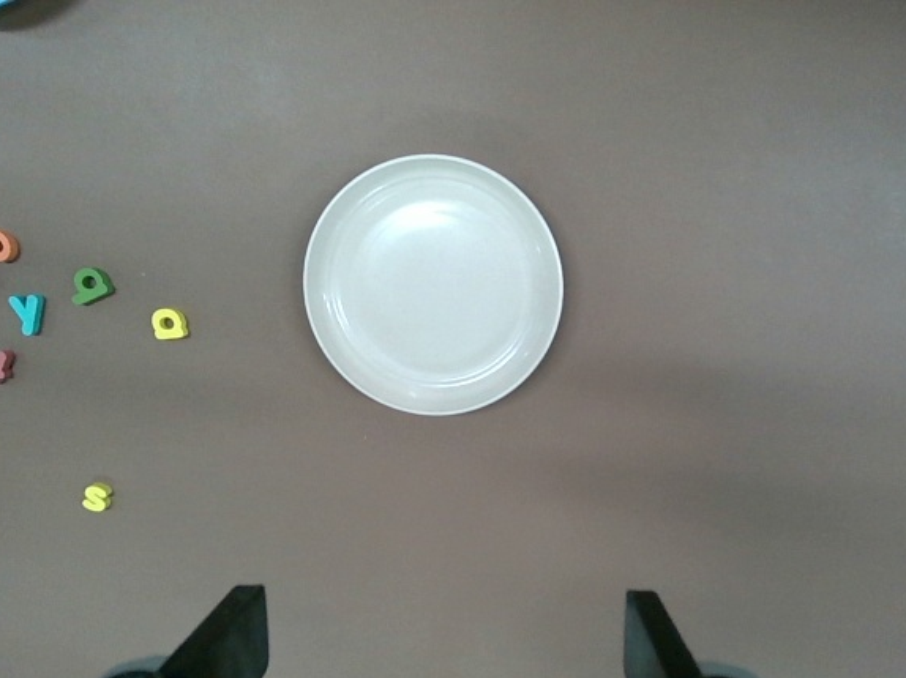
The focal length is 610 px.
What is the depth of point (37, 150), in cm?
47.1
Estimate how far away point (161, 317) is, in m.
0.50
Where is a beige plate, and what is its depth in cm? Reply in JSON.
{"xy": [433, 284], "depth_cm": 48.5}
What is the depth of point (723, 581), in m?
0.55
